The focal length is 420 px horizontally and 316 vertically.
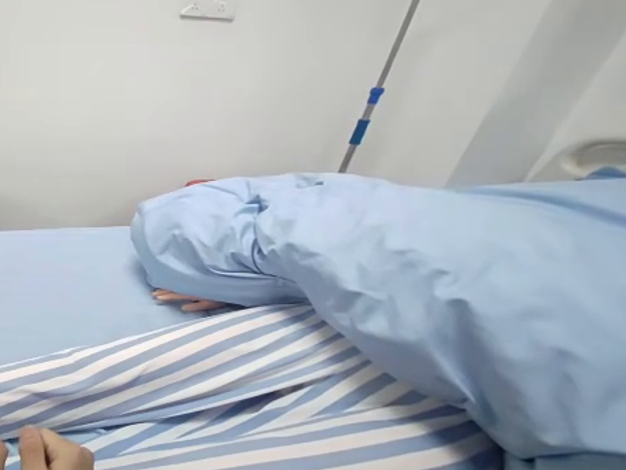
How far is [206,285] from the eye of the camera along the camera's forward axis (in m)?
0.744

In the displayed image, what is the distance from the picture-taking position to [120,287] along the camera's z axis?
770 mm

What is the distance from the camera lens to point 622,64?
164.1 cm

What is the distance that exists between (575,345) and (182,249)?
0.453 meters

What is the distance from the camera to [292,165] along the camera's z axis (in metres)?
1.618

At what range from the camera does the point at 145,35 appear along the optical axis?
1202 mm

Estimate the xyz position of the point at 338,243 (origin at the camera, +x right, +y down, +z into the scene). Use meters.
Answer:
(0.025, 0.013, 0.570)

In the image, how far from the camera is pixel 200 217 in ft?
2.309

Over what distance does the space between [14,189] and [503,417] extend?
4.454 feet

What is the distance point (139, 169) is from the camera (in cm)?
131.1

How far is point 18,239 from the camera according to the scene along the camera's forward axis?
0.835m

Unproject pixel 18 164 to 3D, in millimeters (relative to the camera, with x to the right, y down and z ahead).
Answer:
(-901, -314, 1158)

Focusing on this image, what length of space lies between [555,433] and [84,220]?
1365 mm

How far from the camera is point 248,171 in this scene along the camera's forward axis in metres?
1.560

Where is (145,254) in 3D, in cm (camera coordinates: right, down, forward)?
(-29.0, 5.1, 75.9)
